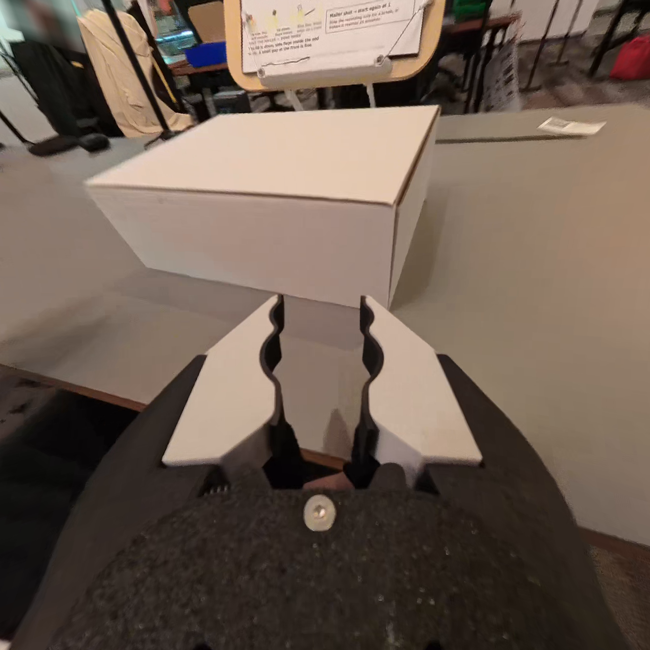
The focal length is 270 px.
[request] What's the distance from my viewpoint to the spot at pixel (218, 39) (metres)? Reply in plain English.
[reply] The camera sees the spot at pixel (218, 39) at a depth of 2.210 metres.
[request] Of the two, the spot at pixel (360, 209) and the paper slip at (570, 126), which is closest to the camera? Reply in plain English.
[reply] Comparing the spot at pixel (360, 209) with the paper slip at (570, 126), the nearer to the camera is the spot at pixel (360, 209).
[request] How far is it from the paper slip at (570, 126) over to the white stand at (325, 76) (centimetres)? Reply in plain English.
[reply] Measured in 3D, the distance from the paper slip at (570, 126) to the white stand at (325, 76) is 44.2 centimetres.
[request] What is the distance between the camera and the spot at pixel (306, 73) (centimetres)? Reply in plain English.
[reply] The estimated depth of the spot at pixel (306, 73) from the camera is 42.4 centimetres.
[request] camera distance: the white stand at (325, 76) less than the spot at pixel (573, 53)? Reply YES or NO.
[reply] YES
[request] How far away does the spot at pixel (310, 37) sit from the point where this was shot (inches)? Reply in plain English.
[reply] Along the camera's viewing axis, the spot at pixel (310, 37) is 16.5 inches out.
